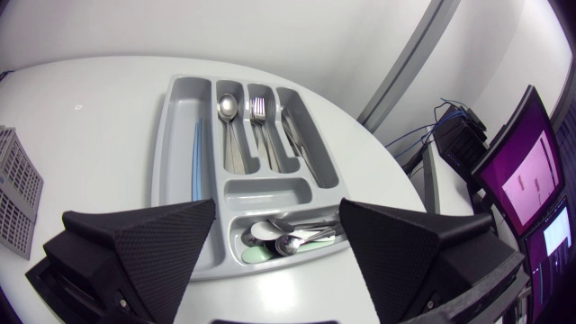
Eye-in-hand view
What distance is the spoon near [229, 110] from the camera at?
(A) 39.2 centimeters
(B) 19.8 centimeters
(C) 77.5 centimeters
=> (A)
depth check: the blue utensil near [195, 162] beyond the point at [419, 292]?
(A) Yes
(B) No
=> (A)
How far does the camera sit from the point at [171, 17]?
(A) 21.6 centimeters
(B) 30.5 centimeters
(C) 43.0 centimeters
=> (C)
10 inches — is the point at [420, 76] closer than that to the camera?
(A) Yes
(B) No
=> (B)
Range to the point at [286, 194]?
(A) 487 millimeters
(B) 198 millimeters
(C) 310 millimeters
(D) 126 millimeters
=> (C)
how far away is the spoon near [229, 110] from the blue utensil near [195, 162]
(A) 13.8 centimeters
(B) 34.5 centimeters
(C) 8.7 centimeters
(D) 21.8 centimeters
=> (A)
